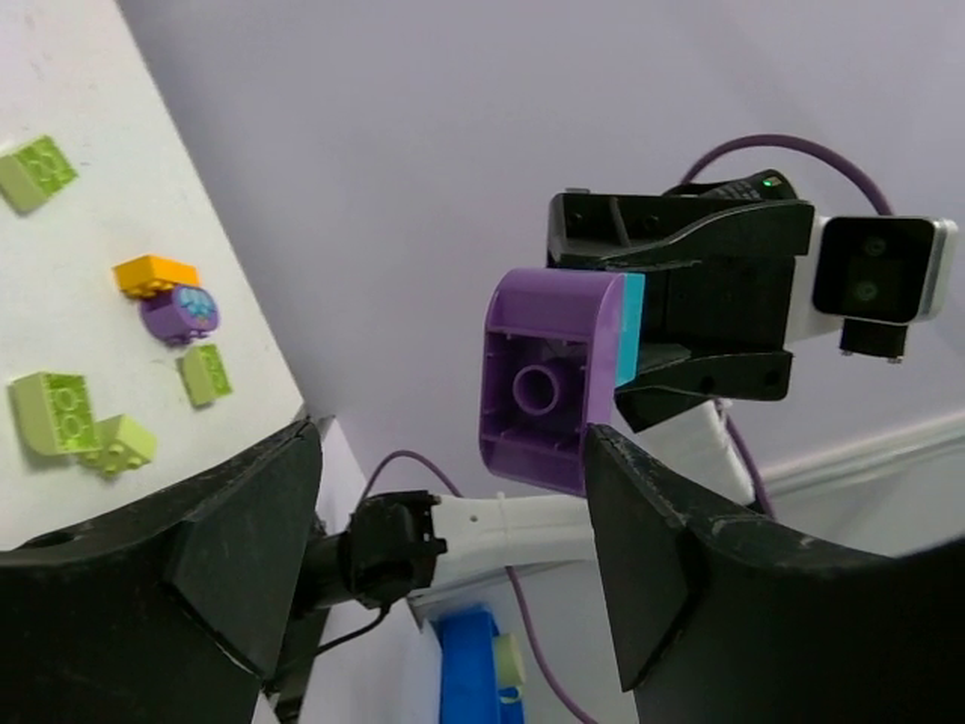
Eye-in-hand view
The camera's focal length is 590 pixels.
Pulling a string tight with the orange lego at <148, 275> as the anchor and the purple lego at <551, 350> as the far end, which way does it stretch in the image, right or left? right
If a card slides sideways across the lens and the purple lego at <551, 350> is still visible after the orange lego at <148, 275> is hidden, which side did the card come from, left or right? left
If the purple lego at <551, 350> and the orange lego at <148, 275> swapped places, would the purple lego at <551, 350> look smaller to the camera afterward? yes
